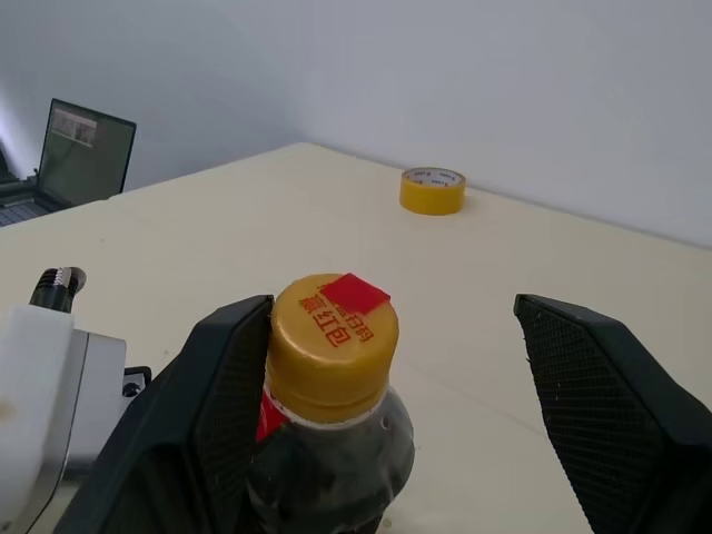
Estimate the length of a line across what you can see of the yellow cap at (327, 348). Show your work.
Physical size: about 2.6 cm
Endpoints: (270, 342), (392, 355)
Size in the image = sqrt((392 - 270)^2 + (355 - 342)^2) = 123 px
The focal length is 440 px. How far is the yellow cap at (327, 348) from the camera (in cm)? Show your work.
Depth = focal length * physical size / size in the image = 440 * 2.6 / 123 = 9.3 cm
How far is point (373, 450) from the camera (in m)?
0.11
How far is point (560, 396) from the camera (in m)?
0.08
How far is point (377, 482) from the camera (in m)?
0.11
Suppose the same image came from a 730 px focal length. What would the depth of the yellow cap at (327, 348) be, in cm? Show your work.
Depth = focal length * physical size / size in the image = 730 * 2.6 / 123 = 15.4 cm
